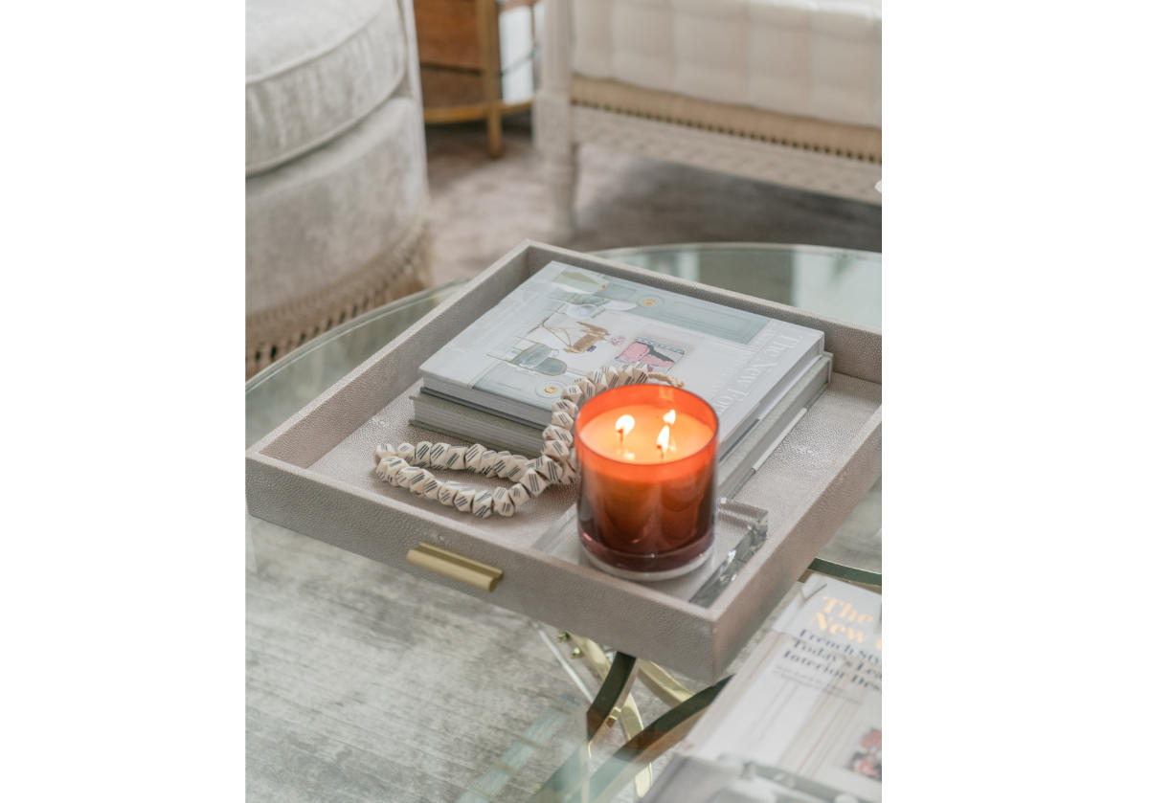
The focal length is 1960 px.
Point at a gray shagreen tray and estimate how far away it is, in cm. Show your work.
Pixel: (532, 545)
Opposite edges: (247, 471), (854, 503)
Size in the image = √((854 - 247)² + (503 - 471)²) = 608 px
Actual size ≈ 42.8 cm
Depth = focal length · actual size / size in the image = 1960 · 42.8 / 608 = 138.0 cm
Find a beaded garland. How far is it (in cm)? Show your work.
Pixel: (504, 462)
Opposite edges: (393, 485), (680, 384)
Size in the image = √((680 - 393)² + (485 - 384)²) = 304 px
Actual size ≈ 21.7 cm
Depth = focal length · actual size / size in the image = 1960 · 21.7 / 304 = 139.9 cm
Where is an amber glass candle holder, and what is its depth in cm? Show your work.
Pixel: (645, 481)
Opposite edges: (645, 385), (648, 578)
Size in the image = √((648 - 645)² + (578 - 385)²) = 193 px
Actual size ≈ 12.7 cm
Depth = focal length · actual size / size in the image = 1960 · 12.7 / 193 = 129.0 cm
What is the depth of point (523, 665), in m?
1.56
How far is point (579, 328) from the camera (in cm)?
150.7
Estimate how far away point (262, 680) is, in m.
1.50
